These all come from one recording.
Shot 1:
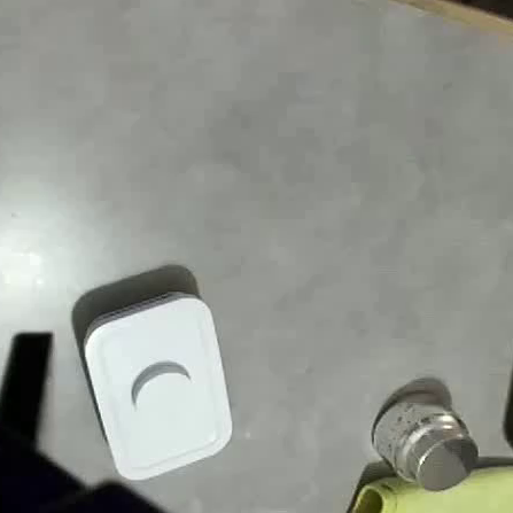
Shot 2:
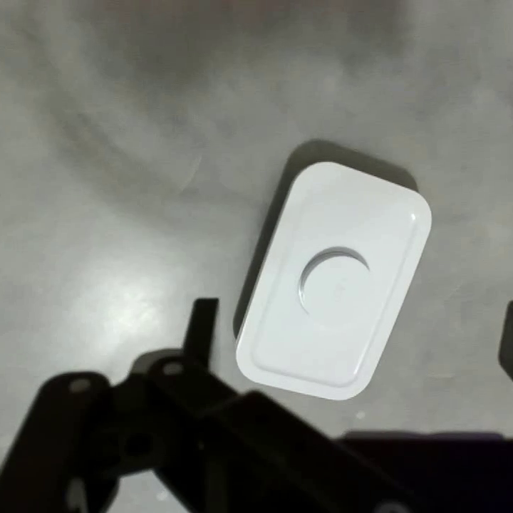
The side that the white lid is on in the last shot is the right.
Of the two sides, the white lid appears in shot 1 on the left.
